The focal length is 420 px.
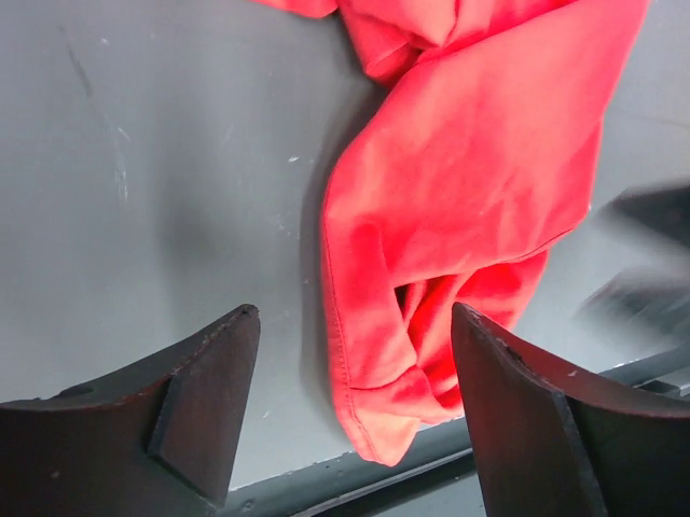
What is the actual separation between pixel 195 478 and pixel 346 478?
152 mm

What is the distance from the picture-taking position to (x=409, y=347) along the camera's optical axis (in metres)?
0.181

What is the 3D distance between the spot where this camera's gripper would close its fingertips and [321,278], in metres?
0.037

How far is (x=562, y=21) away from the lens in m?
0.165

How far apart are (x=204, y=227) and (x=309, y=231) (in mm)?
43

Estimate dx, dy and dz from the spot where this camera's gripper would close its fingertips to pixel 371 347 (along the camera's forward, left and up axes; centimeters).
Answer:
(2.6, -0.8, -1.7)

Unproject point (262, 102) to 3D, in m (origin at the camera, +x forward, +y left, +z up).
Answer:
(0.160, 0.034, 0.060)

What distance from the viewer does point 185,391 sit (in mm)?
87

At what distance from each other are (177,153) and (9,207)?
5.3 cm

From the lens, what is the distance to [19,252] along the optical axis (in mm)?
132

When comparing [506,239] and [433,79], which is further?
[506,239]

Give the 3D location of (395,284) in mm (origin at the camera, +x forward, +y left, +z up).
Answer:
(182, -19, -11)

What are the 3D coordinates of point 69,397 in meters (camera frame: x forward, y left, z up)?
(0.068, 0.046, -0.023)

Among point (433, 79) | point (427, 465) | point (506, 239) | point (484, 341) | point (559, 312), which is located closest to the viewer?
point (484, 341)

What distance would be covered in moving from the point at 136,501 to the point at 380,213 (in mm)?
129

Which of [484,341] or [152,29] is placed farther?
[152,29]

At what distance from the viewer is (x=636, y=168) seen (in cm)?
28.9

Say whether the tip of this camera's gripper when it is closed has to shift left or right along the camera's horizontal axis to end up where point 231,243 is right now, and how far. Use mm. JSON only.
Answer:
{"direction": "left", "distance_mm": 47}

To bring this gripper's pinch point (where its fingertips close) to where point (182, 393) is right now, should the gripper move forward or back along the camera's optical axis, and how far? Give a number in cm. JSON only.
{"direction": "back", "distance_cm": 6.4}

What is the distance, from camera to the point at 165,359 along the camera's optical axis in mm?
94

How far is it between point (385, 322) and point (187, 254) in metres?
0.082

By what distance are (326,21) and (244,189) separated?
7.5 cm

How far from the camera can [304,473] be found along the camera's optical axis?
0.207 metres

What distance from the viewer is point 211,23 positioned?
147 mm

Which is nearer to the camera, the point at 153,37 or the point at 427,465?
the point at 153,37

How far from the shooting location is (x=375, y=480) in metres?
0.236

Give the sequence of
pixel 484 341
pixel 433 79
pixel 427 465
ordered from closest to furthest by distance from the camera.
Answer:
pixel 484 341
pixel 433 79
pixel 427 465
